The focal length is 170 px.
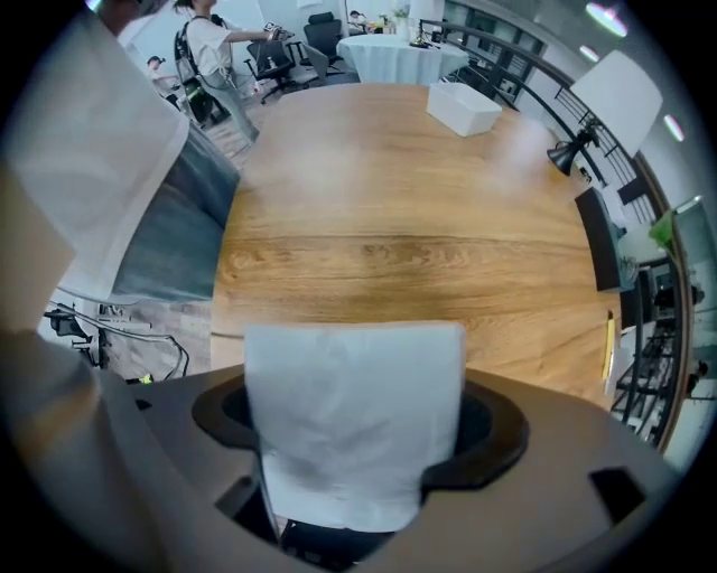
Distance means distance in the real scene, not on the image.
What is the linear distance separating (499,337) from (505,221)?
7.50 inches

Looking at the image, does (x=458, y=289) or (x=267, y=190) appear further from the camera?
(x=267, y=190)

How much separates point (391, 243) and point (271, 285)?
0.18 meters

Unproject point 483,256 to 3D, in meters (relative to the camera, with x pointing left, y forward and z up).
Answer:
(-0.190, 0.214, 0.037)

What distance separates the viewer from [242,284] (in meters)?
0.23

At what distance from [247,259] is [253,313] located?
0.287 feet

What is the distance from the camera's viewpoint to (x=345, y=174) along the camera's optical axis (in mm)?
254

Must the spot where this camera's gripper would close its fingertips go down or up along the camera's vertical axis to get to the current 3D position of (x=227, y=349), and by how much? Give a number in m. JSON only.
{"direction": "down", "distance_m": 0.053}

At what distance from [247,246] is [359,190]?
20.0 cm

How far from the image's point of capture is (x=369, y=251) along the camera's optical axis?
0.23 meters

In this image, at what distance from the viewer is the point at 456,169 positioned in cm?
24.3

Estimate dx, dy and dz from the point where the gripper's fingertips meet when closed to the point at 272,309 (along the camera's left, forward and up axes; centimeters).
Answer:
(10.9, 11.8, 1.4)

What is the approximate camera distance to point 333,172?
0.26 metres

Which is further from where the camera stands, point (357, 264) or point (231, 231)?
point (231, 231)

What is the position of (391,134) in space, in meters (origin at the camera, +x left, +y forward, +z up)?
(-0.071, 0.266, 0.289)

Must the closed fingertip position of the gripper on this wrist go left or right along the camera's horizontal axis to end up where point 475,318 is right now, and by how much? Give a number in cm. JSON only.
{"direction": "right", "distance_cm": 17.2}

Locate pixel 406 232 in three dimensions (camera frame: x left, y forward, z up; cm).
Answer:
(-7.2, 22.9, 7.1)

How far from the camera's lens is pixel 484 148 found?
0.25 metres

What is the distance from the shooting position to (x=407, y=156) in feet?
0.83

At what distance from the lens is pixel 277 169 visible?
26.9 centimetres

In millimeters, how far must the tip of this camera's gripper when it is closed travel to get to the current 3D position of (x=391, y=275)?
140

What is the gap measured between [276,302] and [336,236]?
0.417 feet

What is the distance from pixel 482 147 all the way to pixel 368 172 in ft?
0.89

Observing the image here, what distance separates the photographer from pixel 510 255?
21.1 cm
